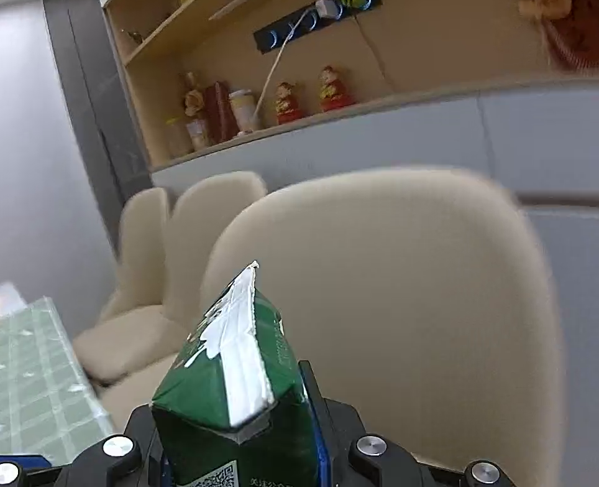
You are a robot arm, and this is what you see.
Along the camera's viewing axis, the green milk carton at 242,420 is 7.0 centimeters out.
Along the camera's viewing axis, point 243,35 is 122.2 centimeters out.
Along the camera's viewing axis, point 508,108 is 55.0 centimeters out.
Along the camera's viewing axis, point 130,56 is 126.1 centimeters out.
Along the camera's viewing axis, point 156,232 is 130.7 centimeters out.
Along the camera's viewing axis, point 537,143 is 53.6 centimeters out.
